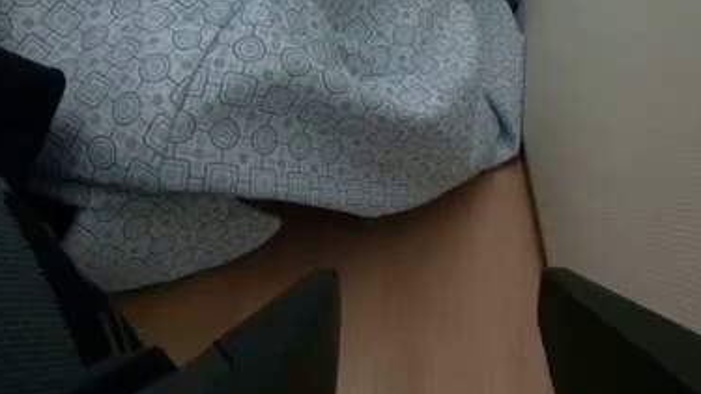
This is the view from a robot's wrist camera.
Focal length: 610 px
Q: Estimate the distance that separates pixel (x=617, y=269) and pixel (x=507, y=83). Measure in mm.
A: 119 mm.
Q: Estimate the distance that separates pixel (x=397, y=167) and pixel (x=105, y=86). Measure in mm.
A: 79 mm.
Q: Estimate the distance that separates pixel (x=621, y=303) and pixel (x=313, y=219). Measure in mm.
A: 142 mm.
Q: What's farther from the viewpoint: pixel (x=313, y=219) or pixel (x=621, y=303)?
A: Pixel (x=313, y=219).
Q: In this image, is pixel (x=507, y=83) over 100 mm away from the camera? Answer yes or no.
A: Yes.
Q: Pixel (x=397, y=167) — depth (mm)?
A: 174 mm.
Q: Compute the depth of pixel (x=617, y=269) in camera coordinates. Measure in mm.
A: 178 mm.
